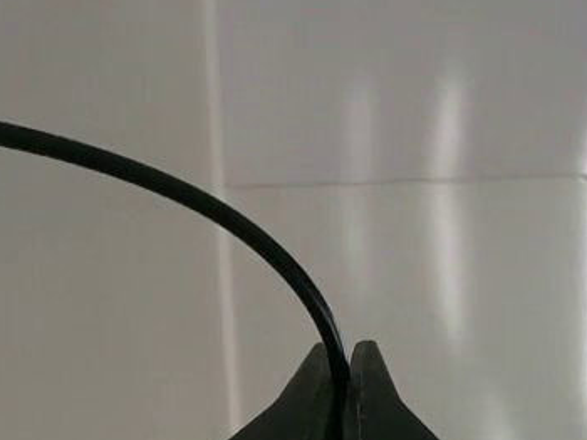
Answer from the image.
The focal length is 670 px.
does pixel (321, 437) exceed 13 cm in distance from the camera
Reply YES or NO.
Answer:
NO.
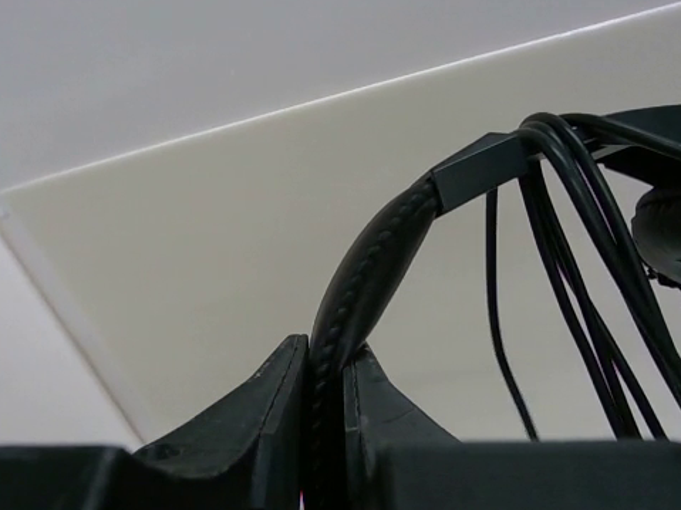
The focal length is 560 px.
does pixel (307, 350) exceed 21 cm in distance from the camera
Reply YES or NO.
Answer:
NO.
